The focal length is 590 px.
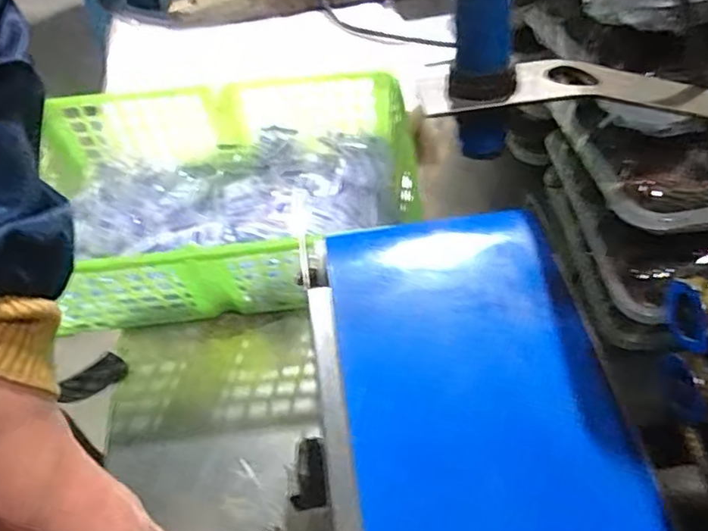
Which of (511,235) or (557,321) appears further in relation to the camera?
(511,235)

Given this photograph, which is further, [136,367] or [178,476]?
[136,367]

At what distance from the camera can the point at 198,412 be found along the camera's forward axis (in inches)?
18.62

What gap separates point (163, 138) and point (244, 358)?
9.79 inches

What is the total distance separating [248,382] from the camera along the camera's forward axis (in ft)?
1.589

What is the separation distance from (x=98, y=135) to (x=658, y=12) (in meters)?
0.509

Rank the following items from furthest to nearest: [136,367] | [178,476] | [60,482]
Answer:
[136,367] > [178,476] > [60,482]

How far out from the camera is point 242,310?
51.8cm

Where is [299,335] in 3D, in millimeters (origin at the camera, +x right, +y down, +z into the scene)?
(-45, 60, 509)

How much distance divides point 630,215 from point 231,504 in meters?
0.334

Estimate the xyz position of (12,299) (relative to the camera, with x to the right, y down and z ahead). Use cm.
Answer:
(-16.3, 1.7, 30.3)

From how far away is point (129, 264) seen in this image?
443 mm

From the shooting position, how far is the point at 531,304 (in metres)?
0.326

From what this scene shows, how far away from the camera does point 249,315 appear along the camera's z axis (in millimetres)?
524

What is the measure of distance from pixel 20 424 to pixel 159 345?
0.221m

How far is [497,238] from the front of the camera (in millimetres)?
368

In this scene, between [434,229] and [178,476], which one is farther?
[178,476]

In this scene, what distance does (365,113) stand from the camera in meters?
0.594

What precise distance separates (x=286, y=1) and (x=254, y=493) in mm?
662

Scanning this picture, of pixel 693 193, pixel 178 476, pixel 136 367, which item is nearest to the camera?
pixel 693 193

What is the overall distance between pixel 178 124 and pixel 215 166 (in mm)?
52

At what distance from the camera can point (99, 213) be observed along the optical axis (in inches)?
22.41

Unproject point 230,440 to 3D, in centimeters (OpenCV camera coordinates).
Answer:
(-9.0, 13.0, 45.0)
